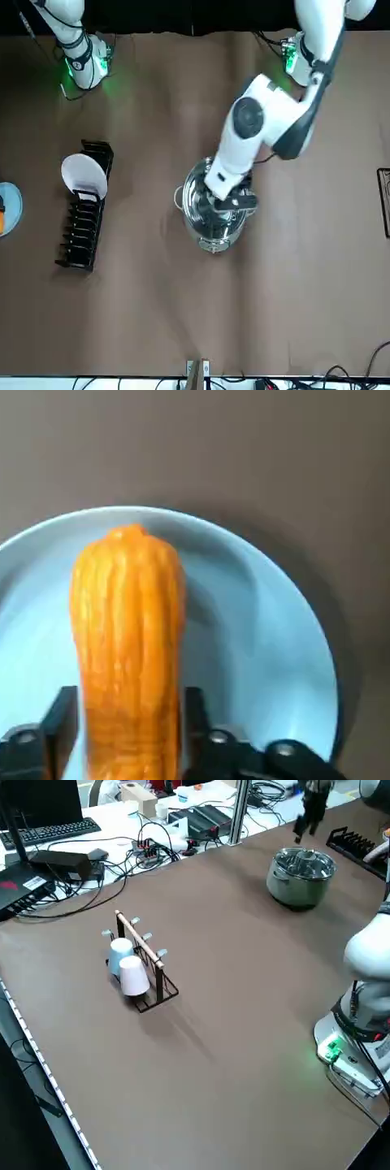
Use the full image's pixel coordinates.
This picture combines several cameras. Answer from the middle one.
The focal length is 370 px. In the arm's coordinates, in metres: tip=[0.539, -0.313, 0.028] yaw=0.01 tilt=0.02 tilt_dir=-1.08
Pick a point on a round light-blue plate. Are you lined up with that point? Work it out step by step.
Round light-blue plate: pixel (264, 658)
Where the gripper would land: (133, 702)
Offset right in the picture ≈ 0.061 m
Offset up in the picture ≈ 0.012 m
Picture right, in the arm's axes = (cos(yaw), sin(yaw)) = (cos(0.01), sin(0.01)) = (1.000, 0.010)
Picture up, in the arm's axes = (-sin(yaw), cos(yaw)) = (-0.010, 1.000)
Move = offset right × picture right + offset up × picture up = 0.061 × (1.000, 0.010) + 0.012 × (-0.010, 1.000) = (0.061, 0.013) m
Goal = tip + move = (0.539, -0.313) + (0.061, 0.013) = (0.600, -0.300) m
Distance to move = √(0.061² + 0.013²) = 0.062 m
Lined up (within 0.02 m)? 0.062 ≥ 0.02, so no
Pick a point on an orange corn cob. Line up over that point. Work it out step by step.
Orange corn cob: pixel (129, 629)
Where the gripper would land: (133, 702)
Offset right in the picture ≈ 0.001 m
Offset up in the picture ≈ 0.040 m
Picture right, in the arm's axes = (cos(yaw), sin(yaw)) = (cos(0.01), sin(0.01)) = (1.000, 0.010)
Picture up, in the arm's axes = (-sin(yaw), cos(yaw)) = (-0.010, 1.000)
Move = offset right × picture right + offset up × picture up = 0.001 × (1.000, 0.010) + 0.040 × (-0.010, 1.000) = (0.001, 0.040) m
Goal = tip + move = (0.539, -0.313) + (0.001, 0.040) = (0.540, -0.273) m
Distance to move = √(0.001² + 0.040²) = 0.040 m
Lined up before moving (within 0.02 m)? 0.040 ≥ 0.02, so no
